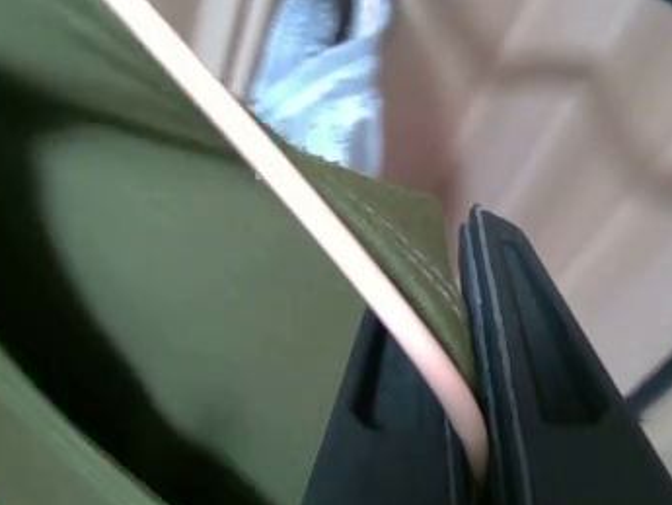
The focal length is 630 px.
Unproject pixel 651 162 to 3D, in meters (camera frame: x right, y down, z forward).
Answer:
(0.296, -0.084, 0.566)

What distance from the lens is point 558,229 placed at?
0.658 metres

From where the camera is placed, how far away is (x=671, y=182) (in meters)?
0.566

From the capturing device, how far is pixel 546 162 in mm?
623

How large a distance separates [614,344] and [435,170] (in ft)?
0.932

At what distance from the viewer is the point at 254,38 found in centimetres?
79.4

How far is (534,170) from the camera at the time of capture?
0.635 m

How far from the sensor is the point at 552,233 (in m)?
0.664

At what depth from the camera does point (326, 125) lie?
1.353ft

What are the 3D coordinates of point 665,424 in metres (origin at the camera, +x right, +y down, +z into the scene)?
(0.391, 0.204, 0.714)

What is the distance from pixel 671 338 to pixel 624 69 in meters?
0.297

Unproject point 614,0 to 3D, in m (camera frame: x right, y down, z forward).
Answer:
(0.232, -0.210, 0.508)

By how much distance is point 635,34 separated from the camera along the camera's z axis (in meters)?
0.514

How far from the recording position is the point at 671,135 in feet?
1.781
